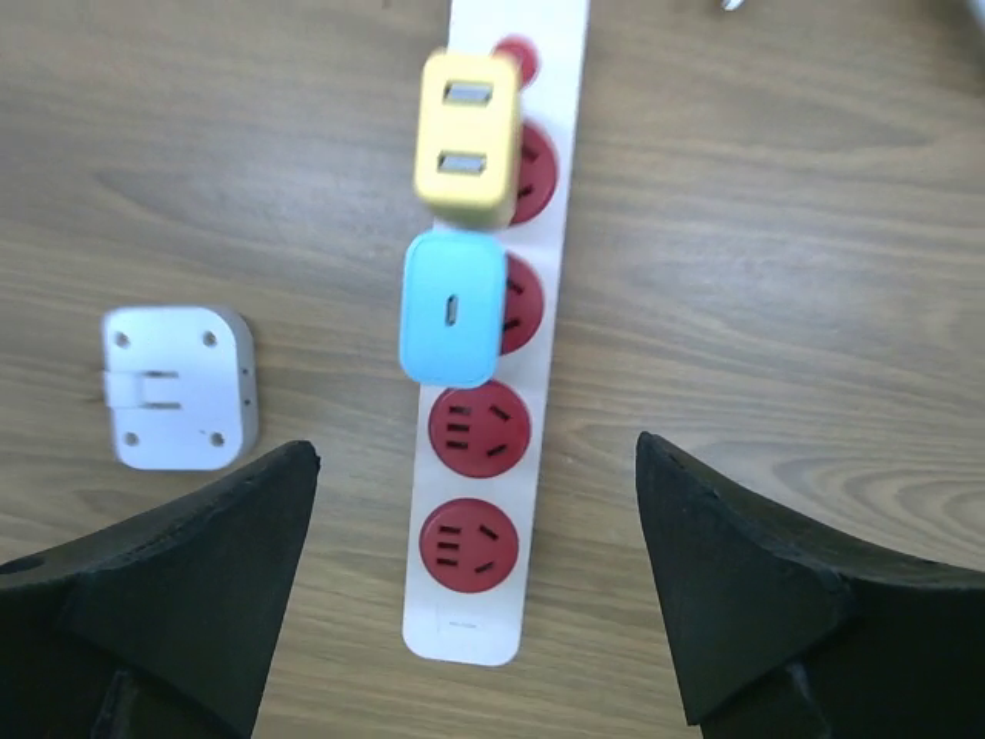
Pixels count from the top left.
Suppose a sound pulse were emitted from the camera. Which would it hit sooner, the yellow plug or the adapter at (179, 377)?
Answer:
the yellow plug
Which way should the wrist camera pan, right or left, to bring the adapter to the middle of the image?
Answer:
left
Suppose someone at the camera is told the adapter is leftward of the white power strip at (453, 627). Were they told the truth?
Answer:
yes
